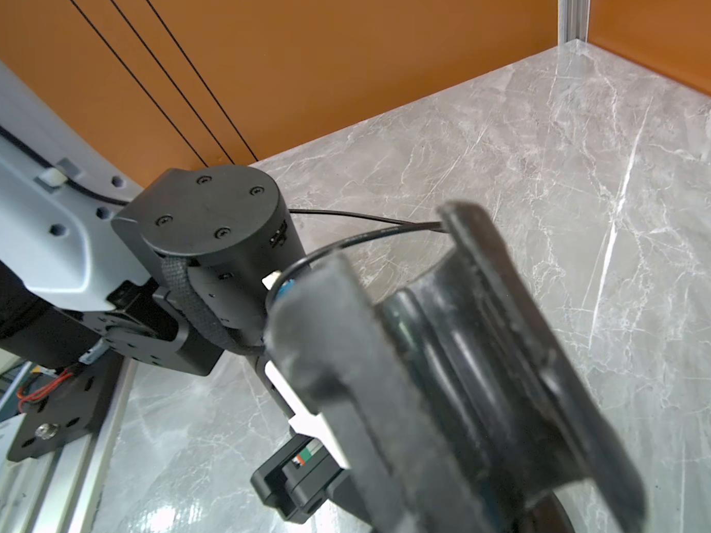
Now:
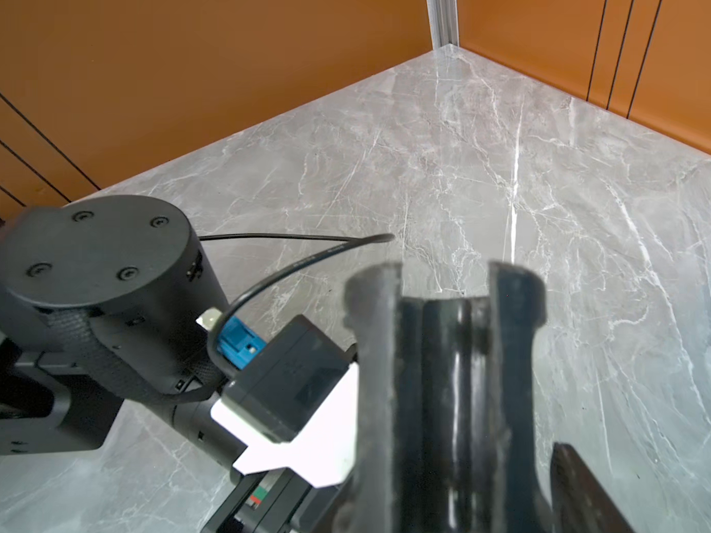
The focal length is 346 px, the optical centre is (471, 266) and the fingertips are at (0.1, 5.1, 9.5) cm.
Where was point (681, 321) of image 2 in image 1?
out of view
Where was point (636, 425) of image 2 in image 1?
out of view
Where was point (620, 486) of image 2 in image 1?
out of view
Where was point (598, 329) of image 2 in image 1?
[696, 393]
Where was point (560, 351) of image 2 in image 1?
[640, 408]
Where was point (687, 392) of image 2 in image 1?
out of view
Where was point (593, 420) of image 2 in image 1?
[668, 506]
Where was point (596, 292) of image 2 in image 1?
[703, 346]
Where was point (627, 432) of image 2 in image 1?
out of view
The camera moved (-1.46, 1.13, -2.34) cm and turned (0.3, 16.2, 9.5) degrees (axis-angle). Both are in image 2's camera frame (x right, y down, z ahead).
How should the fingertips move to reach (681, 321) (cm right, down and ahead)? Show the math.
In image 1: out of view, so can't triangulate
Depth by eye: about 29.1 cm
Right of the camera: about 17.7 cm
Down from the camera: about 4.3 cm
Offset = (right, down, depth) - fingertips = (17.7, 4.3, 29.1) - (0.1, 5.1, 9.5) = (17.6, -0.8, 19.6) cm
Between the fingers? no
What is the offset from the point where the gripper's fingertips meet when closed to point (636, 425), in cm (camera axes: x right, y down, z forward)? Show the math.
In image 1: out of view, so can't triangulate
Depth by eye: about 24.4 cm
Right of the camera: about 11.7 cm
Down from the camera: about 10.5 cm
Offset = (right, down, depth) - fingertips = (11.7, 10.5, 24.4) - (0.1, 5.1, 9.5) = (11.6, 5.4, 14.9) cm
Between the fingers? no
